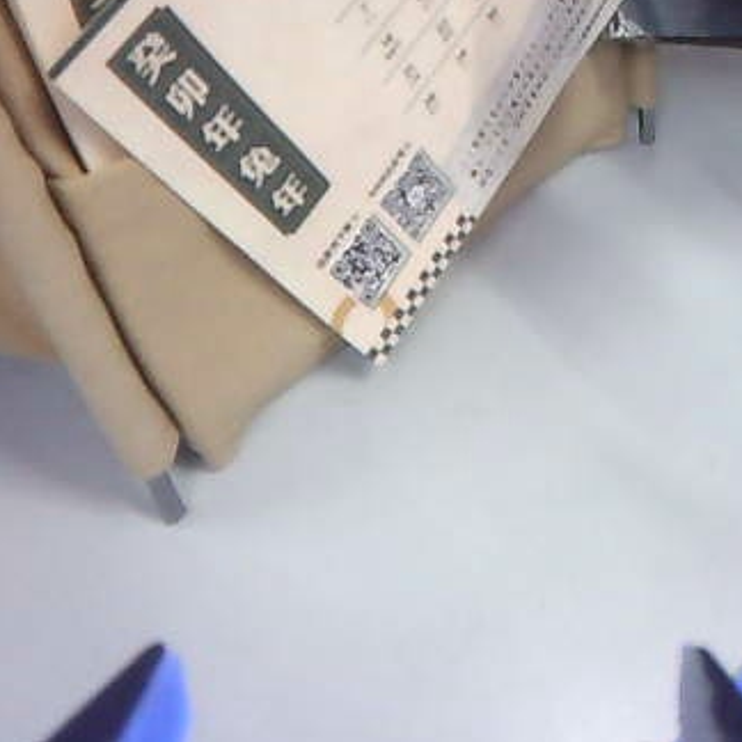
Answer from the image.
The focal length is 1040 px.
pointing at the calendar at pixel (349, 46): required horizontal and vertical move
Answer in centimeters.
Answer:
3 centimetres left / 1 centimetre up
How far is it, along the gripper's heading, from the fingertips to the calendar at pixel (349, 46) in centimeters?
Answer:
15 centimetres
